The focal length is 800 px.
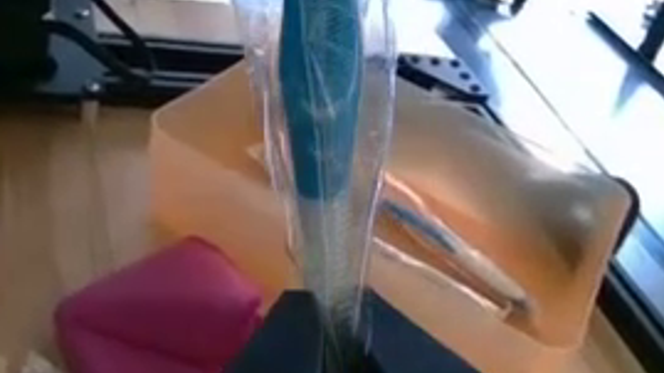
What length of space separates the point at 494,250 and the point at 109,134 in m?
0.267

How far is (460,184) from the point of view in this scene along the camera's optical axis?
572mm

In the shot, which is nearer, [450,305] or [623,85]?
[450,305]

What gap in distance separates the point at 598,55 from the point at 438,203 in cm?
294.0

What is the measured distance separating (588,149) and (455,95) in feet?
6.803

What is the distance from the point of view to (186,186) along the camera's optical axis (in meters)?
0.441

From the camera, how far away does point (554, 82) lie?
116.22 inches

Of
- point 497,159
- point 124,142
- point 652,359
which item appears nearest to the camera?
point 652,359

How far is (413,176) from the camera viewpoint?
573mm

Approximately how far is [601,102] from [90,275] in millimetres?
2736

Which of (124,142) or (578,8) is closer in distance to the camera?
(124,142)

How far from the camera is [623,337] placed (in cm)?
50.8

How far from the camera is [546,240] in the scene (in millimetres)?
551

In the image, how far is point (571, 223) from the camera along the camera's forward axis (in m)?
0.545

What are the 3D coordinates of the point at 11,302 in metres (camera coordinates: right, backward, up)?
(-0.163, -0.391, -0.059)

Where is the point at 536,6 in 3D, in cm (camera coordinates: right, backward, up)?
(88.1, -354.8, 78.4)

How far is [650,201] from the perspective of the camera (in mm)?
2455

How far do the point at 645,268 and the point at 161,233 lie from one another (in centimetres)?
193.6

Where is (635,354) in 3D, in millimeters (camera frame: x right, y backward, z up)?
(181, -497, -101)

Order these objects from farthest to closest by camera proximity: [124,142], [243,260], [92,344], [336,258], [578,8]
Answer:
[578,8], [124,142], [243,260], [92,344], [336,258]

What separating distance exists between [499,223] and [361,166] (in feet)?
1.559

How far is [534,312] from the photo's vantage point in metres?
0.490

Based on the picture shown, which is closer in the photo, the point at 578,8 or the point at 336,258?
the point at 336,258
